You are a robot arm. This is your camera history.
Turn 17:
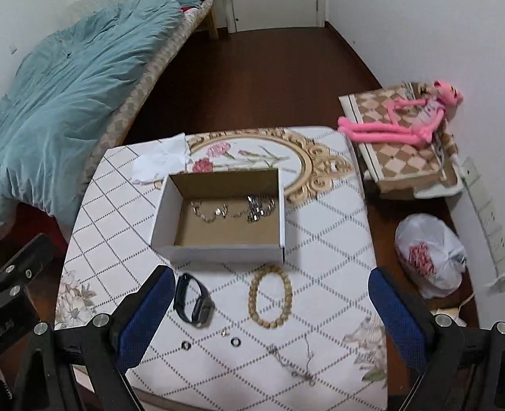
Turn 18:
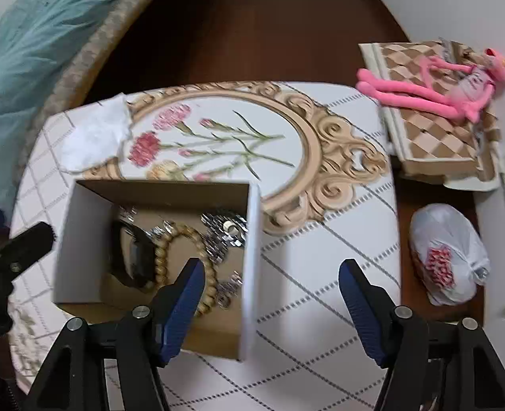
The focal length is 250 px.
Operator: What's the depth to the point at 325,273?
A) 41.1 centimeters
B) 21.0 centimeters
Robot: B
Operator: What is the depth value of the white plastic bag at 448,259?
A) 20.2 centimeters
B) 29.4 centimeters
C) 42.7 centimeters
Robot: C
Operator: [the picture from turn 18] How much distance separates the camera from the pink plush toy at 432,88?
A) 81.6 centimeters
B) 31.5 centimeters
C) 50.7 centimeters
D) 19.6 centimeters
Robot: C
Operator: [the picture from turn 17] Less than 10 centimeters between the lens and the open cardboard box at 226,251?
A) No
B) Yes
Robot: A
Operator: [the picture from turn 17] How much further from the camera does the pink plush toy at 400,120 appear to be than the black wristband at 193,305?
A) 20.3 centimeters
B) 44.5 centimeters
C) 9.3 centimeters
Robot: B
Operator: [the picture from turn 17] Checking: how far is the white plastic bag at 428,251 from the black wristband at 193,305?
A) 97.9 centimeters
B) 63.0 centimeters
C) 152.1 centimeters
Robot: B
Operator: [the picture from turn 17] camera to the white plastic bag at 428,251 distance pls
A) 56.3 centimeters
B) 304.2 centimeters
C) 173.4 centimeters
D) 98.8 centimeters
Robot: A
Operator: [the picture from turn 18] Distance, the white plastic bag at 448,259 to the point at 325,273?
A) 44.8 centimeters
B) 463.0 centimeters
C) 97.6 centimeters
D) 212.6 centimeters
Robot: A
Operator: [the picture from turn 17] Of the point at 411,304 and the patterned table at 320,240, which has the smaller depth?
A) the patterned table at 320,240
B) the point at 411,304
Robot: B
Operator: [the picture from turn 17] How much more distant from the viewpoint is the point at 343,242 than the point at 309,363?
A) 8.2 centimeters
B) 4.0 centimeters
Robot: A
